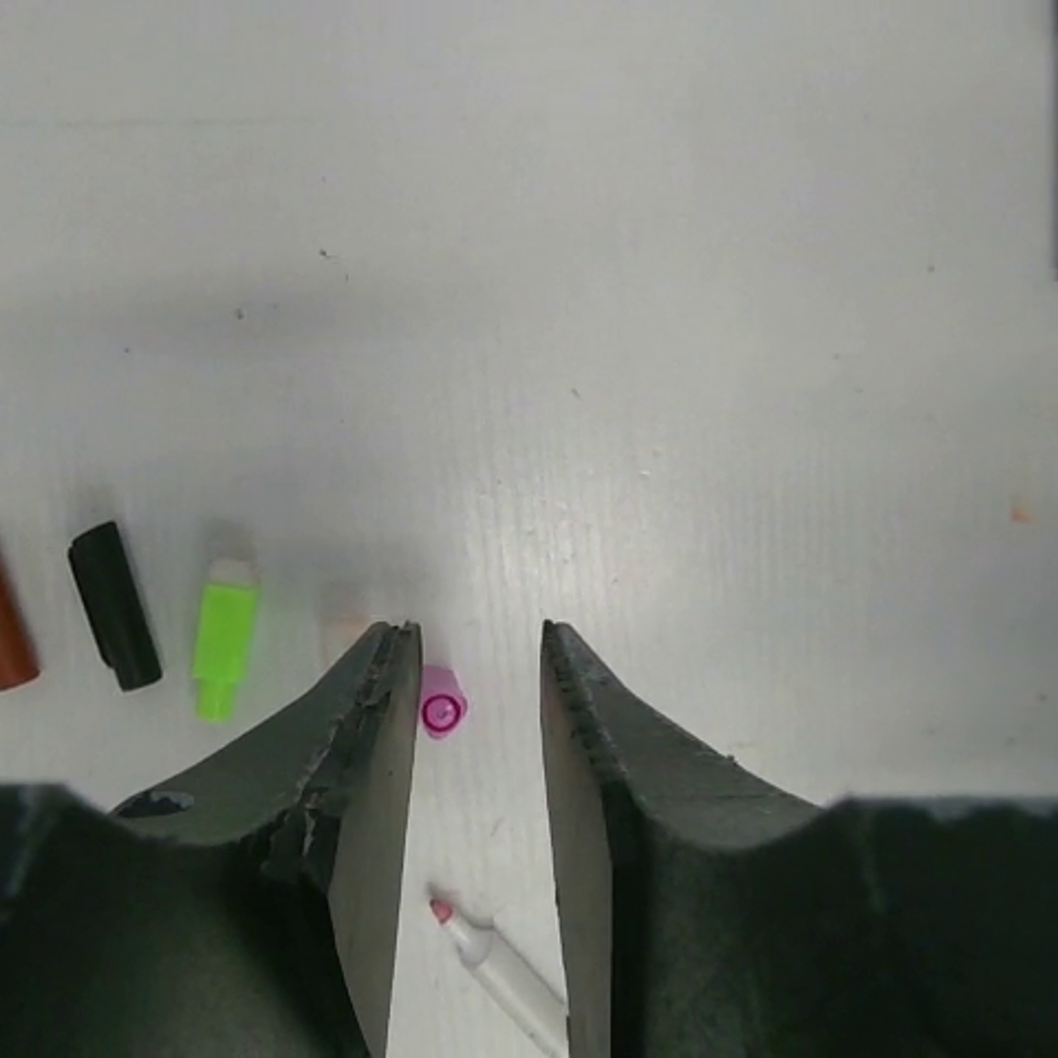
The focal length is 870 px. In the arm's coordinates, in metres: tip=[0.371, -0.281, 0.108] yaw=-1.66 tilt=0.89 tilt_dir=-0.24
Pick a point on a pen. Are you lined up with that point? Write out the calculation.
Pen: at (503, 970)
Spot straight below the gripper: (425, 604)
Offset right in the image ≈ 0.023 m
Offset up in the image ≈ -0.102 m
Image right, in the arm's axes = (cos(yaw), sin(yaw)) = (cos(-1.66), sin(-1.66)) = (-0.089, -0.996)
Image up, in the arm's axes = (-sin(yaw), cos(yaw)) = (0.996, -0.089)
Move = offset right × image right + offset up × image up = 0.023 × (-0.089, -0.996) + (-0.102) × (0.996, -0.089) = (-0.104, -0.014) m
Goal = tip + move = (0.371, -0.281) + (-0.104, -0.014) = (0.267, -0.295) m
Length of the move = √((-0.104)² + (-0.014)²) = 0.105 m
Lined up (within 0.02 m)? 0.105 ≥ 0.02, so no
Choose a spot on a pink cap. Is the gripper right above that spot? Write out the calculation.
Pink cap: at (444, 704)
Spot straight below the gripper: (425, 604)
Offset right in the image ≈ 0.002 m
Offset up in the image ≈ -0.022 m
Image right, in the arm's axes = (cos(yaw), sin(yaw)) = (cos(-1.66), sin(-1.66)) = (-0.089, -0.996)
Image up, in the arm's axes = (-sin(yaw), cos(yaw)) = (0.996, -0.089)
Move = offset right × image right + offset up × image up = 0.002 × (-0.089, -0.996) + (-0.022) × (0.996, -0.089) = (-0.022, 0.000) m
Goal = tip + move = (0.371, -0.281) + (-0.022, 0.000) = (0.349, -0.281) m
Length of the move = √((-0.022)² + 0.000²) = 0.022 m
Lined up (within 0.02 m)? 0.022 ≥ 0.02, so no
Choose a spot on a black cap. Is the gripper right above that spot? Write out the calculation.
Black cap: at (102, 571)
Spot straight below the gripper: (425, 604)
Offset right in the image ≈ -0.081 m
Offset up in the image ≈ 0.009 m
Image right, in the arm's axes = (cos(yaw), sin(yaw)) = (cos(-1.66), sin(-1.66)) = (-0.089, -0.996)
Image up, in the arm's axes = (-sin(yaw), cos(yaw)) = (0.996, -0.089)
Move = offset right × image right + offset up × image up = -0.081 × (-0.089, -0.996) + 0.009 × (0.996, -0.089) = (0.016, 0.080) m
Goal = tip + move = (0.371, -0.281) + (0.016, 0.080) = (0.387, -0.201) m
Length of the move = √(0.016² + 0.080²) = 0.082 m
Lined up (within 0.02 m)? 0.082 ≥ 0.02, so no
